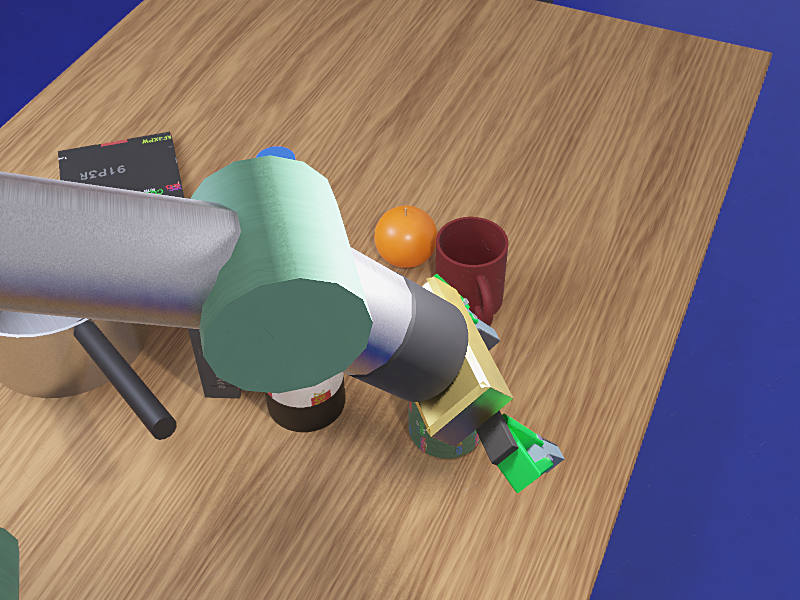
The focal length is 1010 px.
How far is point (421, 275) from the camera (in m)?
1.093
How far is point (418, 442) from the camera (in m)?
0.930
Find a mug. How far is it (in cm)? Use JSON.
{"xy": [474, 250], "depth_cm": 106.7}
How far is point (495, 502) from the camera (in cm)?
90.4
